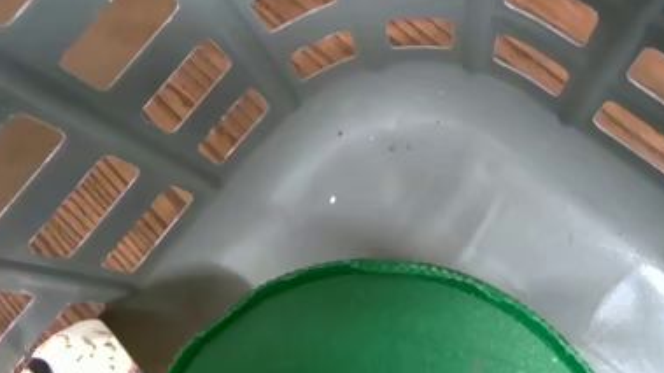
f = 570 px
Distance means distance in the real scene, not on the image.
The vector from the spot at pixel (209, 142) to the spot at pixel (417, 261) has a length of 6 cm.
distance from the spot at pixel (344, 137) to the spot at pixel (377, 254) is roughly 3 cm
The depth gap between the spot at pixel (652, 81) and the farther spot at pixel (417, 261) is 4 cm.
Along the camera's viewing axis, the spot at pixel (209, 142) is 14 cm out.
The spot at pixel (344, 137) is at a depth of 16 cm.
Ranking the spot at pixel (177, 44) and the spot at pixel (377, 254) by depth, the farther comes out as the spot at pixel (377, 254).
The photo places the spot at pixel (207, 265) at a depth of 16 cm.
